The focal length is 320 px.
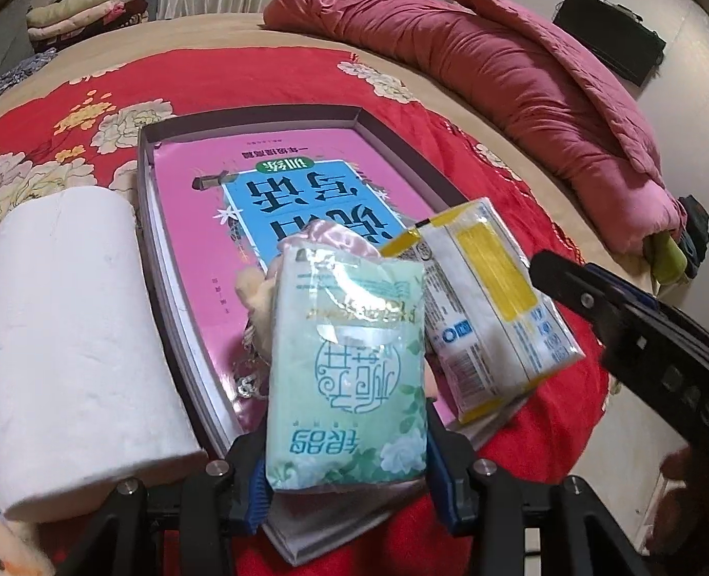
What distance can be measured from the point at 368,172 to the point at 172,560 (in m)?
0.310

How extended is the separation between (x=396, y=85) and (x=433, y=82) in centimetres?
27.9

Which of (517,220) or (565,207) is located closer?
(517,220)

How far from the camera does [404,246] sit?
0.184 metres

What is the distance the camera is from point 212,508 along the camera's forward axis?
0.177 feet

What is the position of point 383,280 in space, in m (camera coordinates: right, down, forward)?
(0.009, -0.003, 0.102)

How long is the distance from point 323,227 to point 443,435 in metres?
0.122

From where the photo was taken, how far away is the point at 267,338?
0.322 feet

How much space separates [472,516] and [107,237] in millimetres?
155

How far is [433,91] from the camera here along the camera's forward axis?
0.599 metres

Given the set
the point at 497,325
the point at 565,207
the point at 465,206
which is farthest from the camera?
the point at 565,207

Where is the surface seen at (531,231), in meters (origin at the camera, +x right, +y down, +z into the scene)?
(0.194, -0.067, 0.306)

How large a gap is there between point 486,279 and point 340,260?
0.099 metres

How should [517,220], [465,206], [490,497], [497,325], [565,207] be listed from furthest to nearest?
[565,207], [517,220], [465,206], [497,325], [490,497]

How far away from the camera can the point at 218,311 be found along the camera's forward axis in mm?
154

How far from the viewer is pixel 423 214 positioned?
0.259 m

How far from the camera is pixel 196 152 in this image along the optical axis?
224 mm

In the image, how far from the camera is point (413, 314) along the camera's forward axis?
10.1 centimetres

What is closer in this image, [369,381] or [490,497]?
[490,497]

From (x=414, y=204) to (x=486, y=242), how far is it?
0.360 feet

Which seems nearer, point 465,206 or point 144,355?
point 144,355

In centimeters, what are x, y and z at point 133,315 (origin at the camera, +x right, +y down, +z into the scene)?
(-7.8, 0.7, 9.1)

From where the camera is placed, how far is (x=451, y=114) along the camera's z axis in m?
0.513
